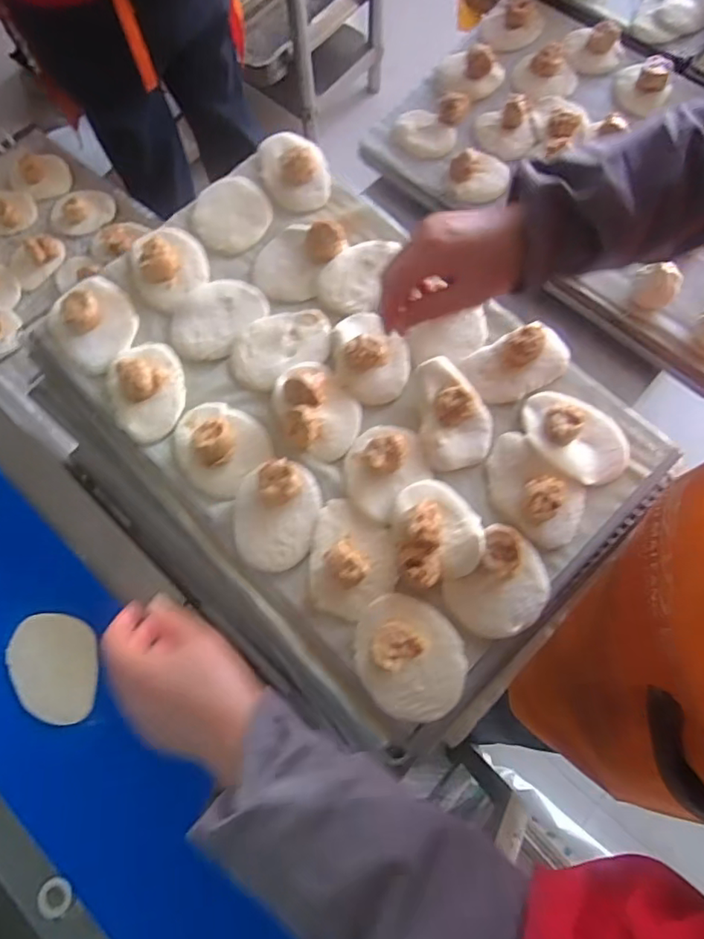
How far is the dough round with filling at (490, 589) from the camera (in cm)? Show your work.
Edge pixels: (532, 545), (465, 630)
True size ≈ 9.9 cm
Size in the image = sqrt((532 - 465)^2 + (630 - 545)^2) = 108 px
Focal length ≈ 540 px
Depth = focal length * true size / size in the image = 540 * 9.9 / 108 = 49.5 cm
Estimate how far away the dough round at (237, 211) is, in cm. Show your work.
Edge pixels: (190, 215), (273, 215)
True size ≈ 9.8 cm
Size in the image = 273 - 190 = 83 px
Depth = focal length * true size / size in the image = 540 * 9.8 / 83 = 63.8 cm
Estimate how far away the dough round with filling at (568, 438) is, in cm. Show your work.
Edge pixels: (523, 402), (623, 472)
True size ≈ 12.2 cm
Size in the image = sqrt((623 - 523)^2 + (472 - 402)^2) = 122 px
Depth = focal length * true size / size in the image = 540 * 12.2 / 122 = 54.0 cm
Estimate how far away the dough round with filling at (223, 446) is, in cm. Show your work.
Edge pixels: (184, 414), (249, 473)
True size ≈ 8.8 cm
Size in the image = sqrt((249 - 184)^2 + (473 - 414)^2) = 88 px
Depth = focal length * true size / size in the image = 540 * 8.8 / 88 = 54.0 cm
